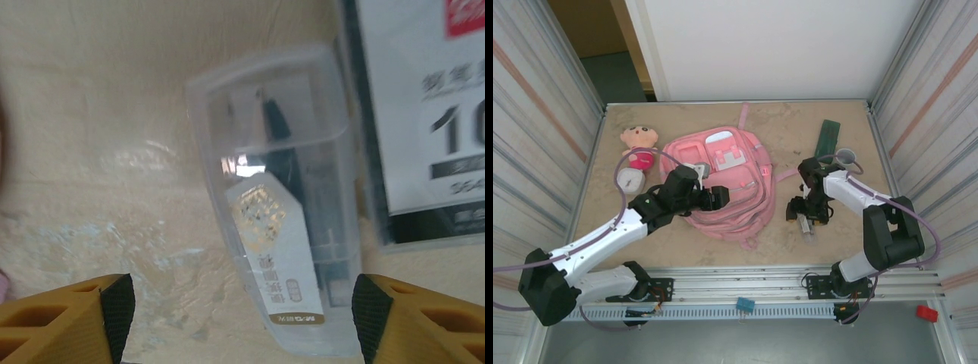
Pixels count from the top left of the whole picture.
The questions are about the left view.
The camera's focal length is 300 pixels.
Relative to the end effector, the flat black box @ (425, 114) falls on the right.
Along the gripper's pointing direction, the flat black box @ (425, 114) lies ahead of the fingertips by 8 millimetres.
